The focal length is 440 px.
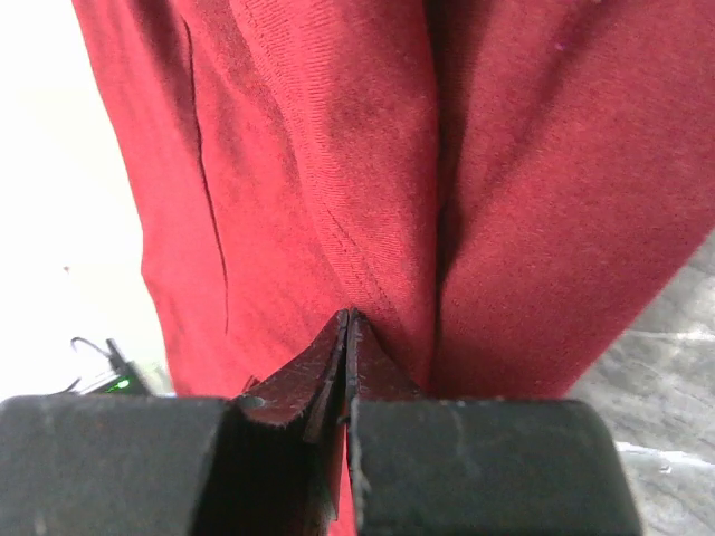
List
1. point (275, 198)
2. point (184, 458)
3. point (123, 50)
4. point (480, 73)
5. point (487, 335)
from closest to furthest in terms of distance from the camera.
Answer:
point (184, 458) < point (480, 73) < point (487, 335) < point (275, 198) < point (123, 50)

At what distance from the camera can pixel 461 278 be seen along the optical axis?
10.5 cm

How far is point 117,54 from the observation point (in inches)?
7.25

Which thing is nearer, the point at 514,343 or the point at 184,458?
the point at 184,458

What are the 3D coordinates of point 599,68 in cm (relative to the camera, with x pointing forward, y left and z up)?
(7.1, -3.8, 3.2)

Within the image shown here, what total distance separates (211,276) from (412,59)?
0.16m

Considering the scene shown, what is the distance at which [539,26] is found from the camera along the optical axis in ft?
0.24

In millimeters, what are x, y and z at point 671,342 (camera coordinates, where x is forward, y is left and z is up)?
(82, -58, -14)

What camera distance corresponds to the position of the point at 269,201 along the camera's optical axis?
15.1 cm

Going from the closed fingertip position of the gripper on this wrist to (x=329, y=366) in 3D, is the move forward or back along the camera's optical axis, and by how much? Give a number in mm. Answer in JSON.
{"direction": "back", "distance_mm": 54}

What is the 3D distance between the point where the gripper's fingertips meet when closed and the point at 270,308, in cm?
4.8

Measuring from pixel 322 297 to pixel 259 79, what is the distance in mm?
71

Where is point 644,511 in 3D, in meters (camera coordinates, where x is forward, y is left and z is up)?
(0.102, -0.065, -0.058)

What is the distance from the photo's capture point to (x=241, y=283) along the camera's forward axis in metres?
0.19

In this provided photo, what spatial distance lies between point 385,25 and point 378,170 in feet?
0.10

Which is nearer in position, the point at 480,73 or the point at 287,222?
the point at 480,73

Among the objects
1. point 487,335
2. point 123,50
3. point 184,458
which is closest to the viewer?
point 184,458

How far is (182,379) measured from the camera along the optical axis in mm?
348

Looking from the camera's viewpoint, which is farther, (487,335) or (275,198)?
(275,198)

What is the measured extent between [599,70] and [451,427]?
0.216 ft

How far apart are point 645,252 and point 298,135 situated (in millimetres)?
80

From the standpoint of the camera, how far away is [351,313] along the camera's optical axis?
134 mm

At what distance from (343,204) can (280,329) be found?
0.09 m

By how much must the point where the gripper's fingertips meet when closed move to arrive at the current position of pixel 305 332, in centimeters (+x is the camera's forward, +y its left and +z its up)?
(2.0, 1.8, -0.7)

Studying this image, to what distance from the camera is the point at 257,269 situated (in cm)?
17.6

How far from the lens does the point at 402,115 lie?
0.09 m

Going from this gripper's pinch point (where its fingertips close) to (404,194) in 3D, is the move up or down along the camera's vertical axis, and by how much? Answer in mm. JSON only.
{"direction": "up", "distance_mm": 35}
